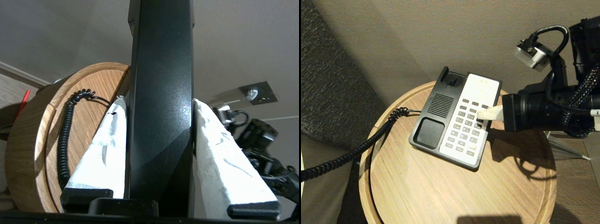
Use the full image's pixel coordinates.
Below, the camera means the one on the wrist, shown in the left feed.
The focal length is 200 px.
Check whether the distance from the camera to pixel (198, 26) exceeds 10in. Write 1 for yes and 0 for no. 1
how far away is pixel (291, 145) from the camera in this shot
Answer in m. 0.860
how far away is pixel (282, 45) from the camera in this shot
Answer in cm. 50.6
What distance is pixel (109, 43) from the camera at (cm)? 54.1
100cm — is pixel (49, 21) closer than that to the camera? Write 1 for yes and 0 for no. 1
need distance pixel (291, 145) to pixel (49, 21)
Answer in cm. 97.7
